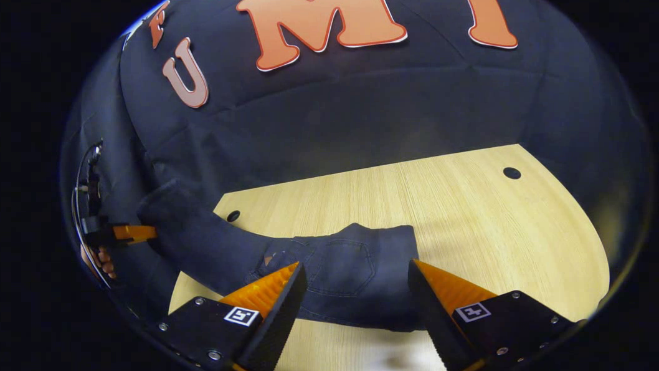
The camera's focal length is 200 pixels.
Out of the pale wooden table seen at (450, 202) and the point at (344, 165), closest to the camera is the pale wooden table seen at (450, 202).
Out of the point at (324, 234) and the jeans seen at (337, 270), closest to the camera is the jeans seen at (337, 270).
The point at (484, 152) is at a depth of 0.471 m.
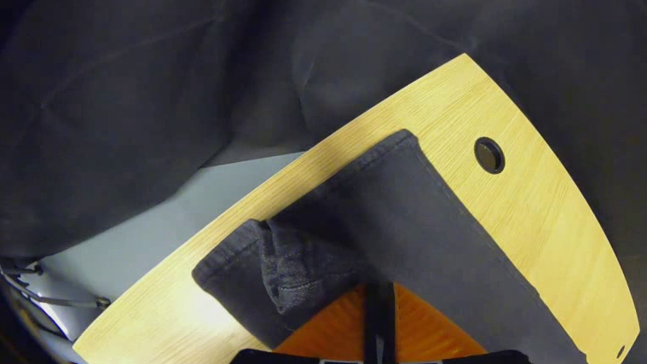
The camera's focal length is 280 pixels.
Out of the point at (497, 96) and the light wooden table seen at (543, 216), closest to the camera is the light wooden table seen at (543, 216).
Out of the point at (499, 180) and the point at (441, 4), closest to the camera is the point at (499, 180).
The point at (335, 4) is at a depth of 0.540 m.
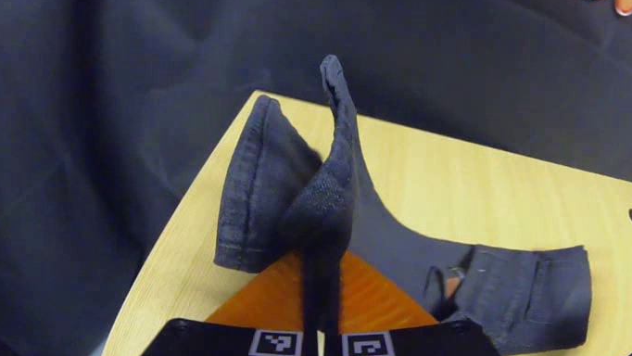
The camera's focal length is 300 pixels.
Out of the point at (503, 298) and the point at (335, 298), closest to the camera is the point at (335, 298).
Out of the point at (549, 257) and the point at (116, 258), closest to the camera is the point at (549, 257).
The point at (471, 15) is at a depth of 0.337 m.
